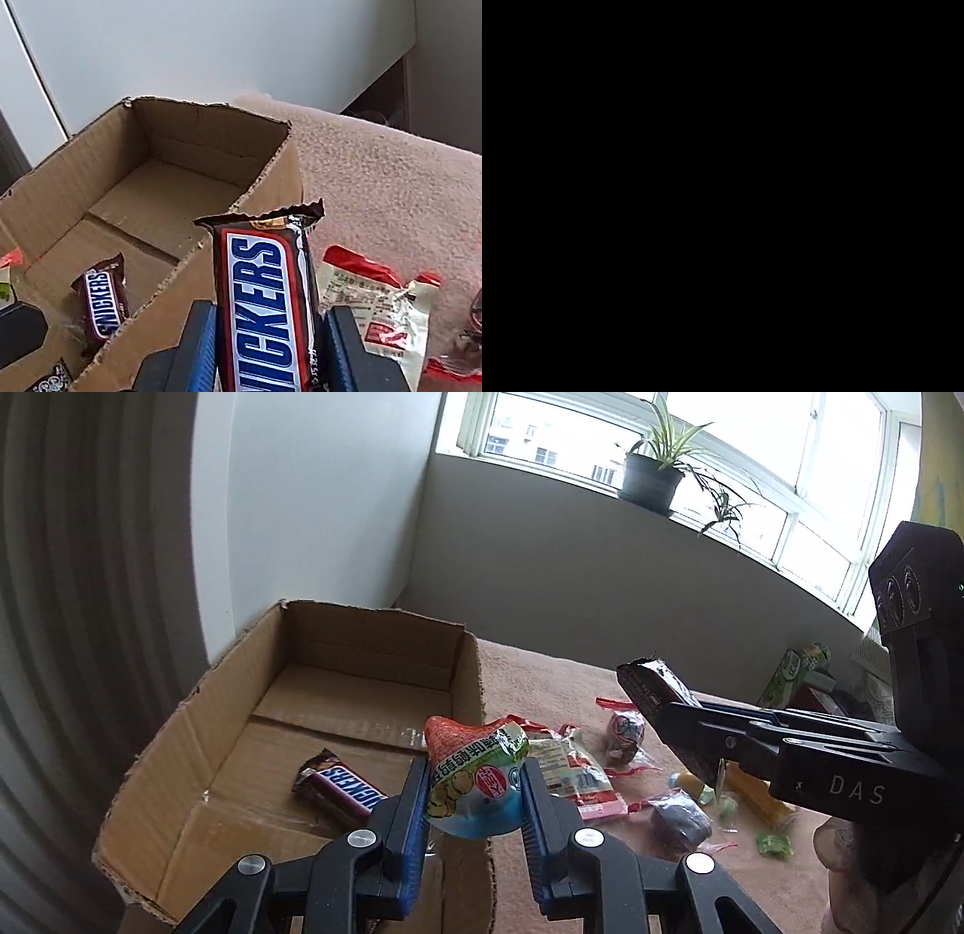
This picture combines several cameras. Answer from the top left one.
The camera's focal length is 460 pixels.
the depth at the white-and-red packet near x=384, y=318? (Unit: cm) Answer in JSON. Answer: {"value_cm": 22.5}
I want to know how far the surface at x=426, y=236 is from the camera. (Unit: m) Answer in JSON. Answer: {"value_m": 0.274}
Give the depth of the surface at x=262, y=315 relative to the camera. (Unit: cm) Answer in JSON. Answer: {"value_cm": 11.2}
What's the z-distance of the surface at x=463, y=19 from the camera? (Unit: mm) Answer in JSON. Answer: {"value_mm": 662}
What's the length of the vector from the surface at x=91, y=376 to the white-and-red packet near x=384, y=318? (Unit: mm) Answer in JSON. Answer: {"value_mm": 146}
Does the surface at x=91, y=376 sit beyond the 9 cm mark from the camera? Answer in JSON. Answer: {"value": true}
